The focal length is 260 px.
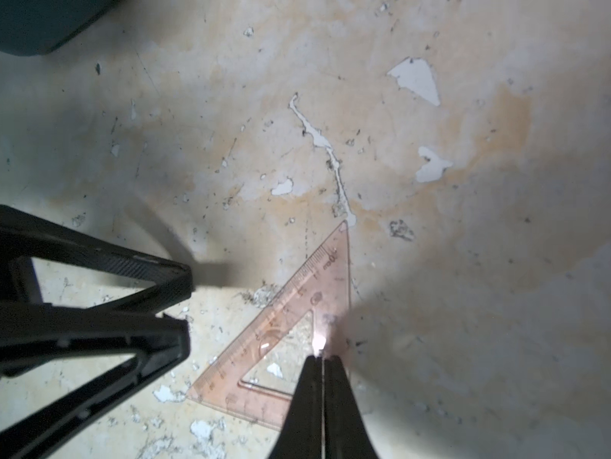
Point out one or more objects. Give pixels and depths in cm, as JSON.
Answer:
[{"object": "set square", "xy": [289, 318], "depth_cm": 11.6}]

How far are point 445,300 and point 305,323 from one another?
0.187ft

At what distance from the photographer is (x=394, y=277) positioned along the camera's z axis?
9.7 centimetres

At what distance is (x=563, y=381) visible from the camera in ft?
0.259

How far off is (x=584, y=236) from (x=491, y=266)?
2.6 cm

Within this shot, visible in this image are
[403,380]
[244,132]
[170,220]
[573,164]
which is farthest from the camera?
[170,220]

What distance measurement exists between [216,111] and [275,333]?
10.2 centimetres

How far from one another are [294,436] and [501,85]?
11.4 centimetres

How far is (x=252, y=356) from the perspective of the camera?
0.125 m

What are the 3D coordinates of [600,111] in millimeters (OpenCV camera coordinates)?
(88, -33, 70)

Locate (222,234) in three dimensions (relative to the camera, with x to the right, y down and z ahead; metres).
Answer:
(-0.040, 0.002, 0.128)

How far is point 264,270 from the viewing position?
0.393ft

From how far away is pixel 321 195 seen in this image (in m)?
0.106

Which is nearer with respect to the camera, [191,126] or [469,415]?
[469,415]

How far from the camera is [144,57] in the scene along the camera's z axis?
0.141 meters

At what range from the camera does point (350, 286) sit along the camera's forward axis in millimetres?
104

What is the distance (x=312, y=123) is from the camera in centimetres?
10.6

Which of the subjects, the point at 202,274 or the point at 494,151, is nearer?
the point at 494,151
